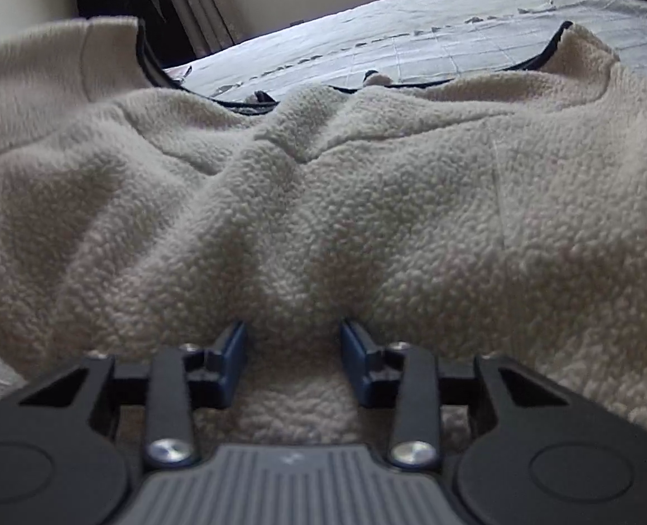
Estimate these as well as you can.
what depth is pixel (614, 28) at
Give it in cm. About 40.7 centimeters
Let me know the depth of pixel (382, 286). Give it in cm. About 13.2 centimeters
How do pixel (492, 19) and pixel (178, 243) compare, which is closer to the camera? Pixel (178, 243)
Does pixel (125, 245) lie beyond 7 centimeters of the camera? Yes
Need the farther of pixel (575, 279) and pixel (321, 20) from the camera. Pixel (321, 20)
